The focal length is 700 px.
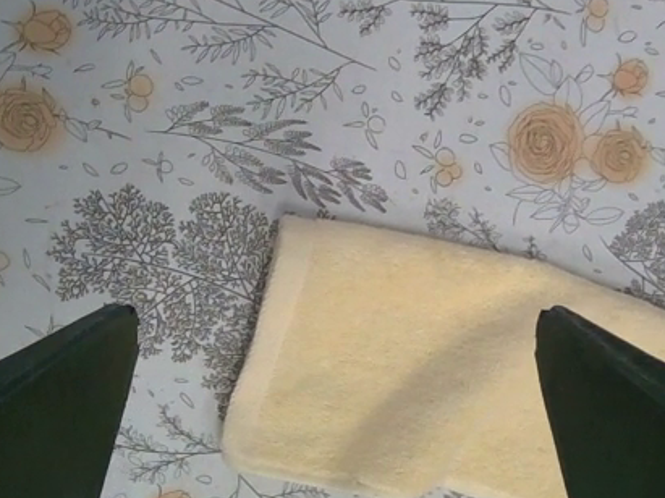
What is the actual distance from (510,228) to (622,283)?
6.8 cm

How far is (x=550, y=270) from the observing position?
1.120 feet

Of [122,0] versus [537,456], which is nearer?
[122,0]

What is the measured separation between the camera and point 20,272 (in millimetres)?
303

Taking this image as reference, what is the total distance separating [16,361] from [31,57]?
8.73 inches

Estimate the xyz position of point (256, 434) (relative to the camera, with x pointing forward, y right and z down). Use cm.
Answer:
(32.8, -3.5, 8.6)

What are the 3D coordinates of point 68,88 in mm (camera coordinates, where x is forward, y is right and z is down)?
(298, -113, -69)

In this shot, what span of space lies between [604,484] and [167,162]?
0.791ft

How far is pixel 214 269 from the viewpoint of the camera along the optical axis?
31.7 cm

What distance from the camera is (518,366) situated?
34.0 centimetres

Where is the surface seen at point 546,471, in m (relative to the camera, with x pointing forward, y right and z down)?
(0.351, 0.108, 0.112)

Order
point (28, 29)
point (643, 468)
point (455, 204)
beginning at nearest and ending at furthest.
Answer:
1. point (643, 468)
2. point (28, 29)
3. point (455, 204)

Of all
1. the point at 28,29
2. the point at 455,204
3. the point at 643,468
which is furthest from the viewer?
the point at 455,204

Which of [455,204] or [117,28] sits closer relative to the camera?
[117,28]

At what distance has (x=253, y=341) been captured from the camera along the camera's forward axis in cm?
32.3

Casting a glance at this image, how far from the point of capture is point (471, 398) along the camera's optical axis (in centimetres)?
33.7

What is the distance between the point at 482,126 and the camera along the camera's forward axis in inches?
13.01

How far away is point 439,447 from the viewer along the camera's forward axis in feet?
1.105

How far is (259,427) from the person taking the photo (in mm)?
327

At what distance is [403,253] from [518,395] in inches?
3.61

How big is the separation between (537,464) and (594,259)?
10.7cm

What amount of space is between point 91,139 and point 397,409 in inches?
7.34

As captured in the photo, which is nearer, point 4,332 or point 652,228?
point 4,332
